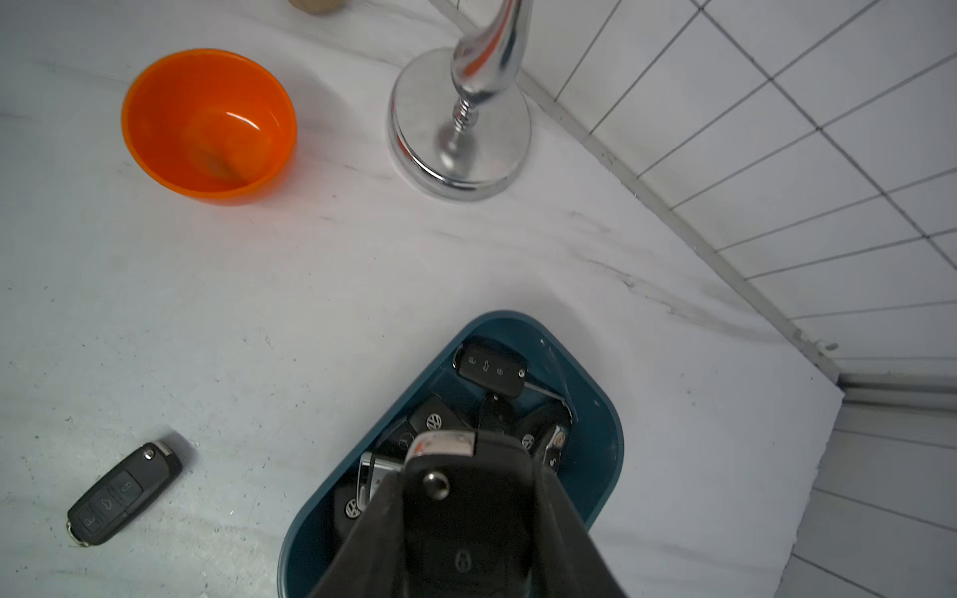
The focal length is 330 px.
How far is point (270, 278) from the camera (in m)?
0.290
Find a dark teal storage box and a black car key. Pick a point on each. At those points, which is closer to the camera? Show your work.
Dark teal storage box: pixel (589, 470), depth ≈ 28.1 cm
Black car key: pixel (134, 482), depth ≈ 23.1 cm
Compare the depths: 23.1 < 28.1
Closer to the camera: black car key
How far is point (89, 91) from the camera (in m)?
0.282
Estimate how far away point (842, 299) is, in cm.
37.2
